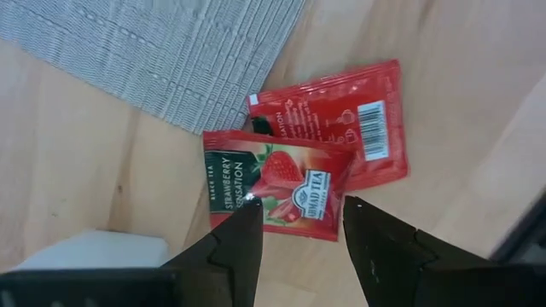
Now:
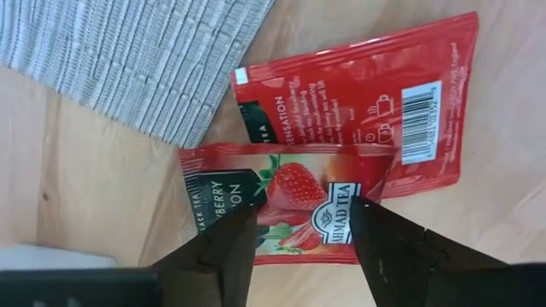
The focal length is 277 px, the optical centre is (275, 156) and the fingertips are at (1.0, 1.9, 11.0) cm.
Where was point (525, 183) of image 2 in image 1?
[460, 177]
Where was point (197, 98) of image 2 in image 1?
[234, 108]
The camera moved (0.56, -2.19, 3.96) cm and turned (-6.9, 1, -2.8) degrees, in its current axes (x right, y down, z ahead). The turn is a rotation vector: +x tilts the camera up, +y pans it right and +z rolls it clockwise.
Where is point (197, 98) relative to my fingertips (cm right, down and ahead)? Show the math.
In image 1: (234, 108)
Lens distortion: small
Without the rotation = (234, 108) rotated by (6.9, -1, 2.8) degrees = (231, 70)
Disparity in x = 231 - 197 = 34 px
Pixels from centre = 231 - 275 = -44 px
Depth = (focal length * move right - pixels from centre * move ahead) / disparity = (277 * 0.56 - (-44) * 3.96) / 34 = (155.12 - (-174.24)) / 34 = 329.36 / 34 = 9.7 cm
Right of the camera = (x - centre x) * depth / focal length = (197 - 275) * 9.7 / 277 = -2.7 cm
Down from the camera = (y - centre y) * depth / focal length = (98 - 156) * 9.7 / 277 = -2.0 cm
From the fingertips = (right, down, depth) - fingertips = (-2.7, -2.0, 9.7) - (1.0, 1.9, 11.0) = (-3.7, -3.9, -1.3) cm
If I closed now, would that point be between the fingertips? no
